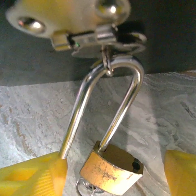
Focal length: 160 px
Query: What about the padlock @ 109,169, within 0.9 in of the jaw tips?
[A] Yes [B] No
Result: A
